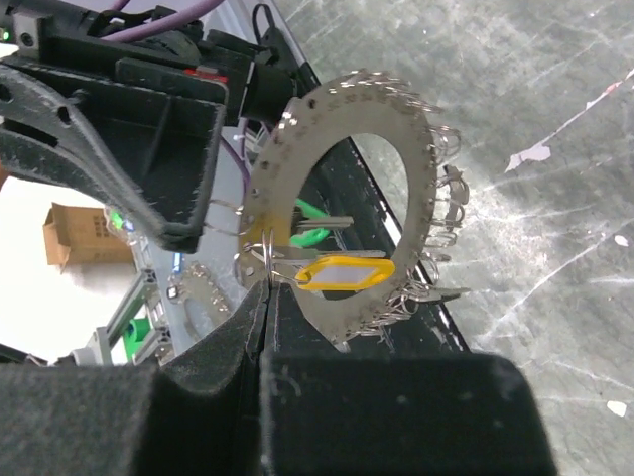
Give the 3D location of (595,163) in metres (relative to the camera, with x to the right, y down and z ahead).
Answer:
(0.184, -0.049, 0.298)

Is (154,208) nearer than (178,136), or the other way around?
(154,208)

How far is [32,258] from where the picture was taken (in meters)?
2.607

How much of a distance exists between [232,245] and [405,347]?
0.308 meters

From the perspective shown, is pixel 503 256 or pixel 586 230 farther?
pixel 503 256

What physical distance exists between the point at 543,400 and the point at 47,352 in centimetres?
270.0

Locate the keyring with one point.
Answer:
(346, 272)

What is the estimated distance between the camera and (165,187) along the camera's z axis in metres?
0.161

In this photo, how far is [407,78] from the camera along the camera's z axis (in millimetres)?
407

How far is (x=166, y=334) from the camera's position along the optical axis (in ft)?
2.505

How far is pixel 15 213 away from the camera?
106.51 inches

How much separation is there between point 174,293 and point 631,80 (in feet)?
2.198

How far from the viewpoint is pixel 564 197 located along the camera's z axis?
12.27 inches

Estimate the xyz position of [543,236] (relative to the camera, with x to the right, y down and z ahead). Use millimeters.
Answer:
(161, -1, 321)

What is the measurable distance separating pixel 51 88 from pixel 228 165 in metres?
0.440

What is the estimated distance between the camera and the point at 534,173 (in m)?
0.326

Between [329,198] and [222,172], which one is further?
[222,172]

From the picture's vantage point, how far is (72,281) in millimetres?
2644
